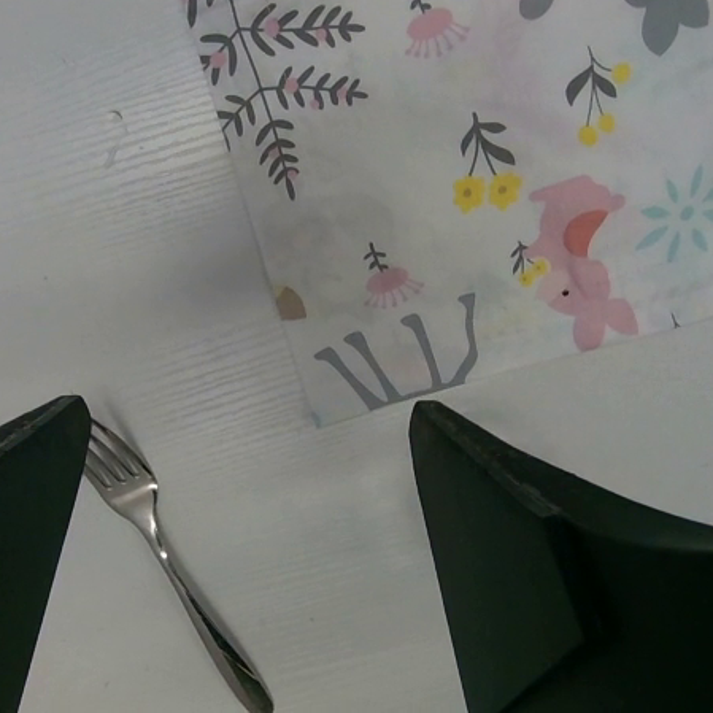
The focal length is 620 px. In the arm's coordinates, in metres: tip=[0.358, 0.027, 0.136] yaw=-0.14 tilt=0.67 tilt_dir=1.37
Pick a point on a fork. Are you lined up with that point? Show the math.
Fork: pixel (172, 569)
Going straight down, the gripper lands at: (246, 322)
Error right in the image ≈ -0.036 m
Error up in the image ≈ -0.120 m
Image right, in the arm's axes = (cos(yaw), sin(yaw)) = (cos(-0.14), sin(-0.14)) = (0.990, -0.140)
Image up, in the arm's axes = (-sin(yaw), cos(yaw)) = (0.140, 0.990)
Move = error right × image right + error up × image up = -0.036 × (0.990, -0.140) + (-0.120) × (0.140, 0.990) = (-0.052, -0.114) m
New position = tip + move = (0.358, 0.027) + (-0.052, -0.114) = (0.306, -0.087) m
Length of the move = √((-0.052)² + (-0.114)²) = 0.125 m
Lined up (within 0.02 m)? 0.125 ≥ 0.02, so no
